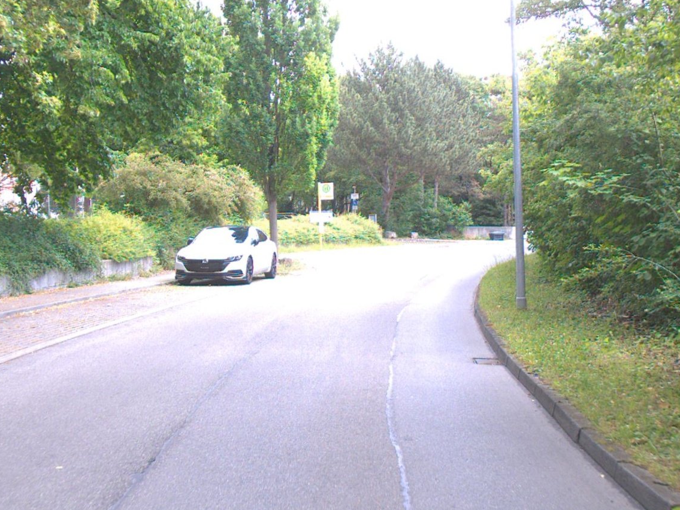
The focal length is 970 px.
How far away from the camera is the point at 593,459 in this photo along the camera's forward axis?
6518 mm

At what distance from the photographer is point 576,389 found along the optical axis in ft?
27.5

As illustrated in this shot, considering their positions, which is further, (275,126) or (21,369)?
(275,126)

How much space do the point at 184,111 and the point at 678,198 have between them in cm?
1221

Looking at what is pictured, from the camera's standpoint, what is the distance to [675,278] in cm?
1140

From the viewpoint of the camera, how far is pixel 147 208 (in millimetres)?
30326

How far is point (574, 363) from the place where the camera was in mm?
9429

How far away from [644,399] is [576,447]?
1069mm

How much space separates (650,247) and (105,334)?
744 cm

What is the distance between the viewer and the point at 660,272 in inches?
488

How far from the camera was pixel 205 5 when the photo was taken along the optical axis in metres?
21.0

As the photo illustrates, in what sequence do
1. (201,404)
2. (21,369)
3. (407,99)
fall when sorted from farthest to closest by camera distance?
(407,99)
(21,369)
(201,404)

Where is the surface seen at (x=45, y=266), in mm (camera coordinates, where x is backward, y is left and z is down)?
(-20346, 6238, 237)

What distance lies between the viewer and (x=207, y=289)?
72.6ft

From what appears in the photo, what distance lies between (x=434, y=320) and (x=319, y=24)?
16190mm

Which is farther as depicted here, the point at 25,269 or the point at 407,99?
the point at 407,99

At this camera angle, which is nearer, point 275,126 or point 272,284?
point 272,284

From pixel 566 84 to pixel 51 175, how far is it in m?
13.5

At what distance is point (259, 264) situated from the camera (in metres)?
25.1

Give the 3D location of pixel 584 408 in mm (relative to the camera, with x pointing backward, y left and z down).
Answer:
(-7734, -1923, 1150)

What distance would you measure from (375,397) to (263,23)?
21858mm

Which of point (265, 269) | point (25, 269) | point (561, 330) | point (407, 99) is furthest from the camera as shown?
point (407, 99)

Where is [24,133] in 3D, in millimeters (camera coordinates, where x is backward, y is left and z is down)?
(-23836, 7882, -2877)
